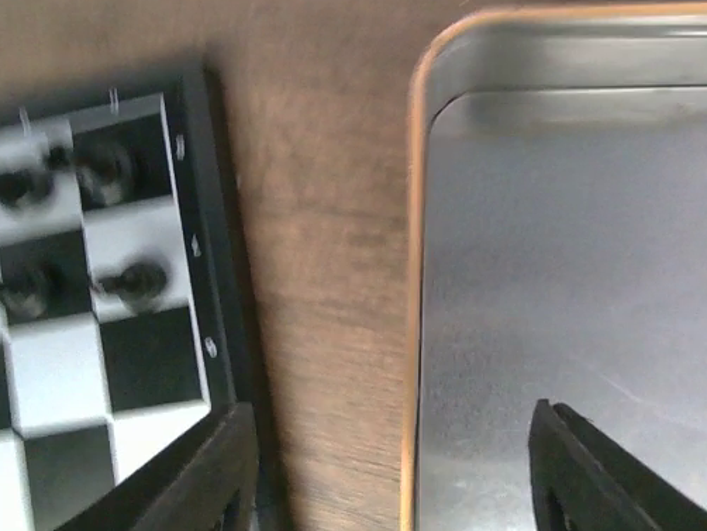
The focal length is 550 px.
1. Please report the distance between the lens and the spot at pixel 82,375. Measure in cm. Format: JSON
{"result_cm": 17.9}
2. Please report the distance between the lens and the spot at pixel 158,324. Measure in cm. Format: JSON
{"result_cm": 17.5}
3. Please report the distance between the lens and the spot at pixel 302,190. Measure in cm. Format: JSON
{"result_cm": 18.4}
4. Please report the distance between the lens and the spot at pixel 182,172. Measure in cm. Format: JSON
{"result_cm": 17.4}
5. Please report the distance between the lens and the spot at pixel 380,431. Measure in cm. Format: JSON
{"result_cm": 17.8}
